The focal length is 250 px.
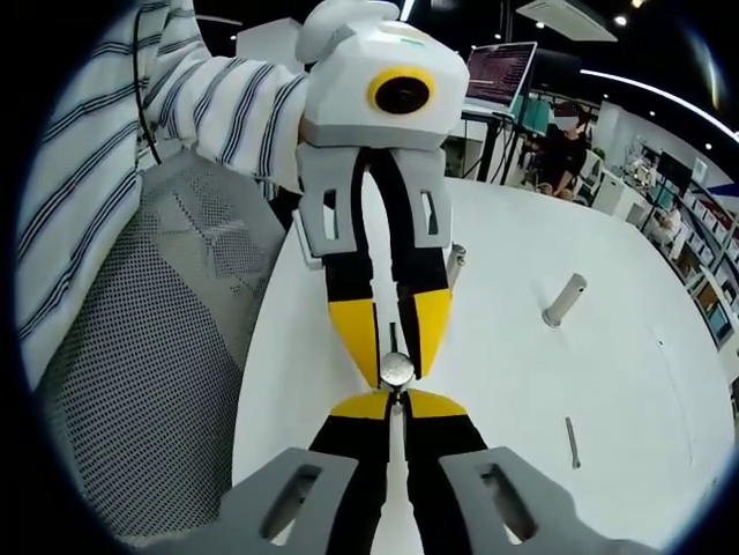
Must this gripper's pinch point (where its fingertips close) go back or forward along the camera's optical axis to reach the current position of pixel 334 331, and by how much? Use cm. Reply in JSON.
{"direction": "forward", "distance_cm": 8.5}

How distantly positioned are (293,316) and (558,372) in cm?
26.4

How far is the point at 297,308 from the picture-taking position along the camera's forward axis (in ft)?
0.738

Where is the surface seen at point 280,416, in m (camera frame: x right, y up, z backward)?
(-0.078, -0.099, -0.150)

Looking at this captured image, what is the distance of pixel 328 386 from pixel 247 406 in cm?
6.9

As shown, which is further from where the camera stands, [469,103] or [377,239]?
[469,103]

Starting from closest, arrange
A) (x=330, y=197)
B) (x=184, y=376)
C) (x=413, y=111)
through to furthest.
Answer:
(x=413, y=111), (x=330, y=197), (x=184, y=376)

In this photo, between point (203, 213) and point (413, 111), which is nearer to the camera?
point (413, 111)

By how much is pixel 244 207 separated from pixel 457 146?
7.186ft

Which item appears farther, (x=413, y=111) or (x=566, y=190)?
(x=566, y=190)

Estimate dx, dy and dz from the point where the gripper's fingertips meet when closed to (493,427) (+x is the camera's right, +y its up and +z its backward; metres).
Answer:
(0.080, -0.050, -0.028)

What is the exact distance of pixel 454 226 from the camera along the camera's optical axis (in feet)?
1.150

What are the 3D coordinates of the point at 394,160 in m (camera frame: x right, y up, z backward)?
(0.005, 0.068, -0.123)

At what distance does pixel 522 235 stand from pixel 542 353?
225mm

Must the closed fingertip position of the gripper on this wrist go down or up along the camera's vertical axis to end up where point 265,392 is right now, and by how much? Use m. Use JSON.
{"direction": "down", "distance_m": 0.024}

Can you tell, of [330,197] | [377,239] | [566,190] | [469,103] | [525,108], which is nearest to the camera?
[330,197]

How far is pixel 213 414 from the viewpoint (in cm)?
14.9

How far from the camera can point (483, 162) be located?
28.23 inches

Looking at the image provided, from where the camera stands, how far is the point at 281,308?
0.223 metres

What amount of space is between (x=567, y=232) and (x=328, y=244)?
1.625 feet

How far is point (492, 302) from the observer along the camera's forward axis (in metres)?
0.247

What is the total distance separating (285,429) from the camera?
14.4 centimetres

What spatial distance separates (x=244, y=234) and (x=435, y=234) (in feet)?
0.735

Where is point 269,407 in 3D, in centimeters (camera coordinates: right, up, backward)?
(-8.8, -9.4, -15.4)

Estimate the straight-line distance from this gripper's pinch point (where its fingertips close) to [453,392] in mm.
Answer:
75

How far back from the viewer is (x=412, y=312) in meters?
0.122

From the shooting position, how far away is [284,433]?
0.466ft
